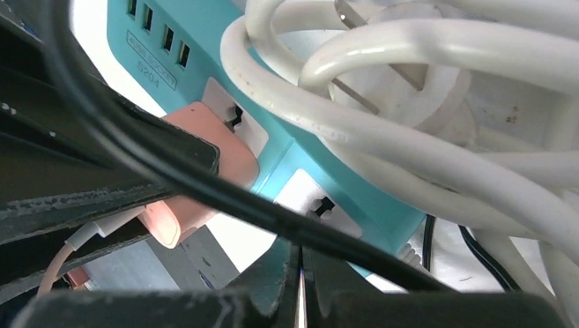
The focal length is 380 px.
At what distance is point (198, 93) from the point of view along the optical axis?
155 mm

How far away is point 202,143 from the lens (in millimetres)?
137

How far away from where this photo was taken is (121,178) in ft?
0.39

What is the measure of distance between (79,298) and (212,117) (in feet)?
0.41

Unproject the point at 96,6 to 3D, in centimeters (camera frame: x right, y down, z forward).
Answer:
(-11.5, -9.4, 23.5)

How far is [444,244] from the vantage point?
15.1 centimetres

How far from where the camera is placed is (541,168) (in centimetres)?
6.7

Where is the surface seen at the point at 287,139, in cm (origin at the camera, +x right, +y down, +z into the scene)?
(0.0, -0.8, 13.5)

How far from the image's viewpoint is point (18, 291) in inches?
5.15

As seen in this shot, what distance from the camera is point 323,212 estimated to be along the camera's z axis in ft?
0.47

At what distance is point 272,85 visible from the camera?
7.4 centimetres

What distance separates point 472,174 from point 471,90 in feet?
0.23

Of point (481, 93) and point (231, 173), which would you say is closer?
point (481, 93)

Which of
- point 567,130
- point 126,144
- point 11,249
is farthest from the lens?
point 11,249

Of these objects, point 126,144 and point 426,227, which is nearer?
point 126,144

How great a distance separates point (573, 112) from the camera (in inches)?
3.95

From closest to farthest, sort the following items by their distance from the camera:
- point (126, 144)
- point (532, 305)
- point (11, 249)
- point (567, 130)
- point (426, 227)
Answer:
point (532, 305) < point (126, 144) < point (567, 130) < point (11, 249) < point (426, 227)

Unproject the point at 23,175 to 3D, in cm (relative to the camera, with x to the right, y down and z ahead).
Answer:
(-7.2, 0.3, 10.5)

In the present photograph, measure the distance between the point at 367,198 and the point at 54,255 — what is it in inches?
4.28

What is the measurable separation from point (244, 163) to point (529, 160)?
0.333 ft

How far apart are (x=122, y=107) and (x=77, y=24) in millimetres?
172

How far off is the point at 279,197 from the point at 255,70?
8.2 cm

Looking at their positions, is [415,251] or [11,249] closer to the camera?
[11,249]
